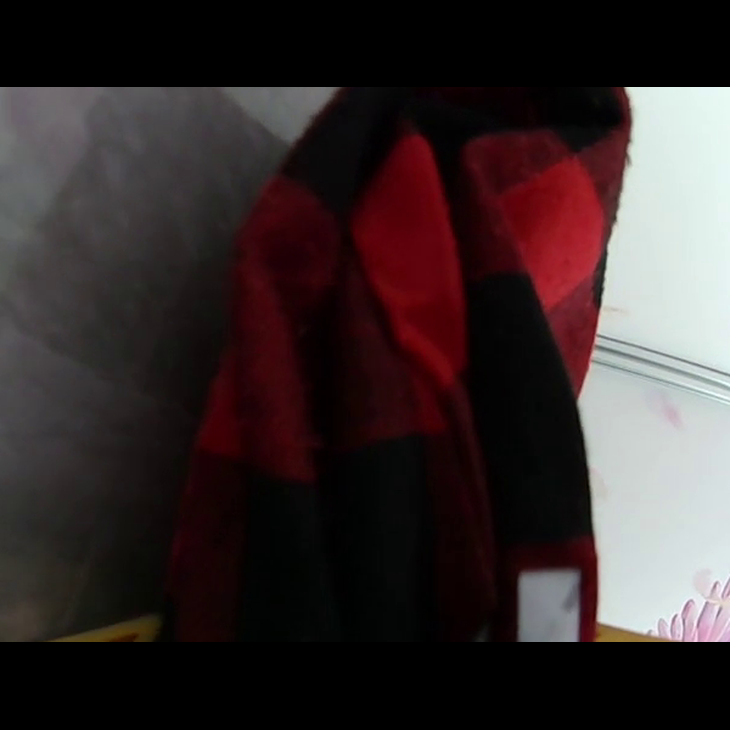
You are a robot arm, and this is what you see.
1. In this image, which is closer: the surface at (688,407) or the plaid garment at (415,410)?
the plaid garment at (415,410)
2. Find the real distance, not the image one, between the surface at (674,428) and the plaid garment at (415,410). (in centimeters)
about 66.9 cm
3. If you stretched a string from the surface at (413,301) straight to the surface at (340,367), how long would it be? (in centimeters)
about 1.3 cm
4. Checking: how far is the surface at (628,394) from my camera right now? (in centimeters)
about 61.7 cm
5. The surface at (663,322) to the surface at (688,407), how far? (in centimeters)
about 15.7 cm
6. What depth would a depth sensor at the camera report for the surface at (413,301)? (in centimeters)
about 6.5 cm
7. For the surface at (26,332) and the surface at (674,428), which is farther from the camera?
the surface at (674,428)
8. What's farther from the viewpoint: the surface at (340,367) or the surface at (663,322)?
the surface at (663,322)
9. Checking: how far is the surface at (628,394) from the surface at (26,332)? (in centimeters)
about 68.8 cm
